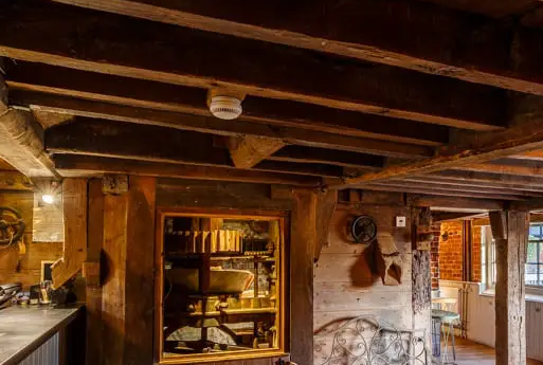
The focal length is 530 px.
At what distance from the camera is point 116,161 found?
9.53ft

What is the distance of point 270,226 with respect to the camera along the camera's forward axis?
12.2 ft

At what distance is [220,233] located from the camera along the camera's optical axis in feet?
11.9

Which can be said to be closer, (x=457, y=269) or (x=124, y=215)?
(x=124, y=215)

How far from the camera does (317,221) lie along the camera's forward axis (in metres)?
3.48

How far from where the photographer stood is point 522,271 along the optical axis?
464 cm

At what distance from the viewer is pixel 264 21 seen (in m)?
1.12

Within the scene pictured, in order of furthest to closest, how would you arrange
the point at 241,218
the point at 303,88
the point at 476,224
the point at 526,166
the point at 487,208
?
the point at 476,224 > the point at 487,208 > the point at 241,218 > the point at 526,166 > the point at 303,88

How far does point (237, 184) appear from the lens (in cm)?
323

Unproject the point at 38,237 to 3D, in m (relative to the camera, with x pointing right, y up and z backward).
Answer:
(-1.47, -0.36, -3.54)

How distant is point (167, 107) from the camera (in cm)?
174

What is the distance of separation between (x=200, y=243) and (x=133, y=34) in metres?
2.32

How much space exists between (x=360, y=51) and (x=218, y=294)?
260cm

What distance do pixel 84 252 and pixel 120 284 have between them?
0.97 feet

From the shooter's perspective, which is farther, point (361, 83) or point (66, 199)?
point (66, 199)

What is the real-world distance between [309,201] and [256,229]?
1.83 feet

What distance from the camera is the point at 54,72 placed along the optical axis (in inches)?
64.3

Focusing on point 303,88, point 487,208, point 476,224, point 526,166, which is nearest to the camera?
point 303,88

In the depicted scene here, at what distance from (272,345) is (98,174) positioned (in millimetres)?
1499

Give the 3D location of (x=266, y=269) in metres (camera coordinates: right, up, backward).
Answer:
(-0.03, -0.62, -3.73)

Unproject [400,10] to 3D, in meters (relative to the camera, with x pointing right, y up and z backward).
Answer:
(0.30, 0.40, -1.23)

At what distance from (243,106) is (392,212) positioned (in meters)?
3.32
